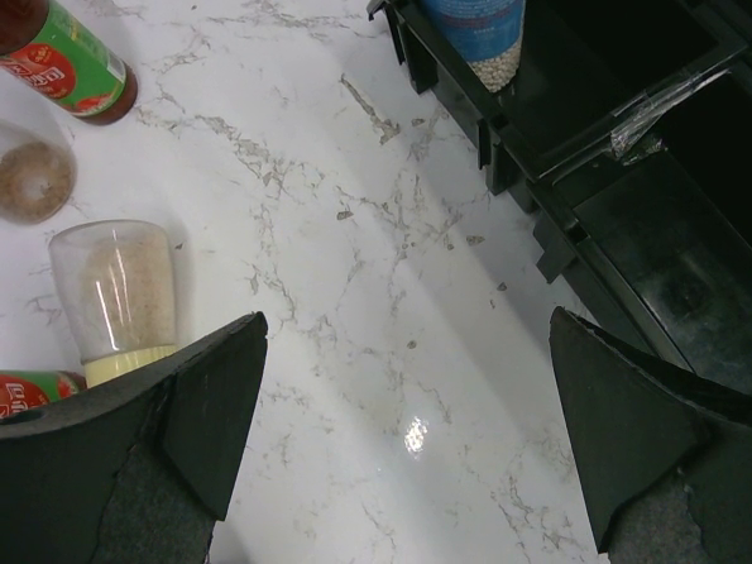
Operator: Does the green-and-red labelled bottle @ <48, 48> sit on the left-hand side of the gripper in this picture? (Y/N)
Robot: Y
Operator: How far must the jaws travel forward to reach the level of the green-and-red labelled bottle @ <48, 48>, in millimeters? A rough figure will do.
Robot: ~202 mm
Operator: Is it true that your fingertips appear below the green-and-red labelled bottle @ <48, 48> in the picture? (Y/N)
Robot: Y
